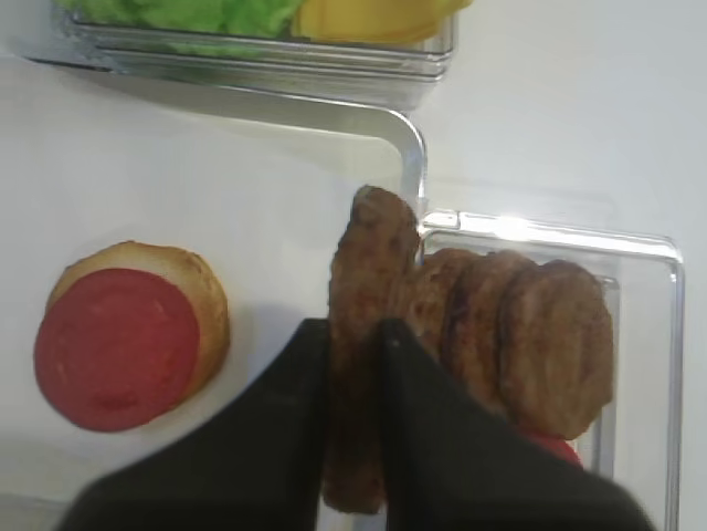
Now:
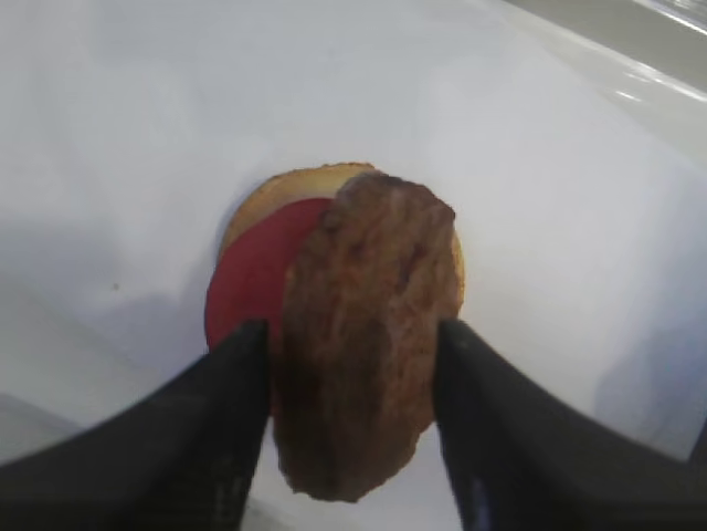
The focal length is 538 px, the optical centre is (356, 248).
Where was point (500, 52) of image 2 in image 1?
[214, 145]
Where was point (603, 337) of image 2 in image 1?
hidden
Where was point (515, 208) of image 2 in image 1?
[253, 242]
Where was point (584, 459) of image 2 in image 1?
on the gripper
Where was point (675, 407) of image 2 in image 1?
hidden
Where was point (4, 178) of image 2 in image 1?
out of view
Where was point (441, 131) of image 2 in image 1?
[188, 205]
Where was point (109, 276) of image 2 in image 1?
out of view
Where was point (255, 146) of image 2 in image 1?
[60, 251]
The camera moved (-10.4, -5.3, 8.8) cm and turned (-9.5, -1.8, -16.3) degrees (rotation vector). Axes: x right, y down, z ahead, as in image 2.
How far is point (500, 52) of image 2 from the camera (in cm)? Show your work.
Match in image 1: (214, 145)
Lens distortion: small
Corrected for the turn = (214, 145) rotated by (9.5, 1.8, 16.3) degrees = (274, 15)
Disparity in x = 274 - 500 = -226 px
Pixels from centre = 274 - 356 = -82 px
Depth = (focal length * move right - pixels from centre * move ahead) / disparity = (538 * (-10.4) - (-82) * 8.8) / (-226) = (-5595.2 - (-721.6)) / (-226) = -4873.6 / (-226) = 21.6 cm
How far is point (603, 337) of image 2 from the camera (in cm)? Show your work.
Match in image 1: hidden, so can't triangulate
Estimated depth: about 22.1 cm
